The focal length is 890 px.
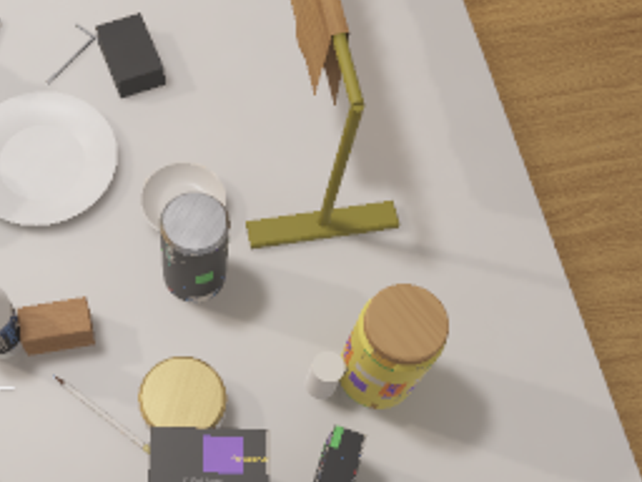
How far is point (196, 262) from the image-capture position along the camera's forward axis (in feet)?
2.686

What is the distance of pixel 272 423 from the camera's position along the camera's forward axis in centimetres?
86.5

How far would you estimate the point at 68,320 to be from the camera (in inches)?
32.98

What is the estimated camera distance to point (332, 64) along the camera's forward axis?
34.61 inches

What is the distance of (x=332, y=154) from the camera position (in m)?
1.011

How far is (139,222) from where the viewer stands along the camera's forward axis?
3.093ft

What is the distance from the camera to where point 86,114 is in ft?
3.211

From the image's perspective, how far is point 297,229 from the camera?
950mm
